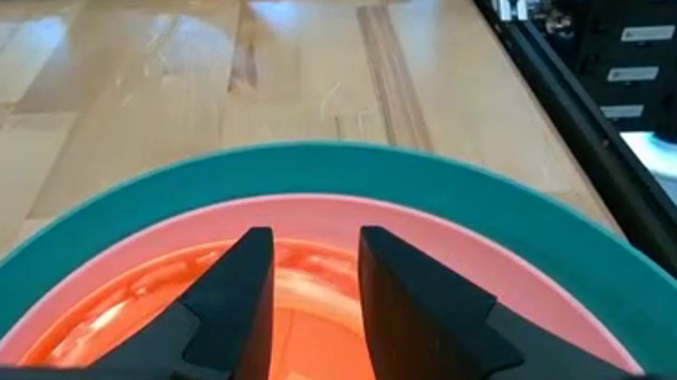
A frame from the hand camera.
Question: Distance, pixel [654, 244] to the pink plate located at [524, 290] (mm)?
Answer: They're about 102 mm apart.

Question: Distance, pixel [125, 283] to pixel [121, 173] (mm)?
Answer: They're about 128 mm apart.

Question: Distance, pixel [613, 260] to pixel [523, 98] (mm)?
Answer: They're about 170 mm apart.

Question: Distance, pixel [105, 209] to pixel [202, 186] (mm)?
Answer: They're about 40 mm apart.

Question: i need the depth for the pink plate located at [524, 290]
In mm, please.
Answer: The depth is 203 mm.

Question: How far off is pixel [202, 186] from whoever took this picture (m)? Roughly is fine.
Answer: Maybe 0.24 m.

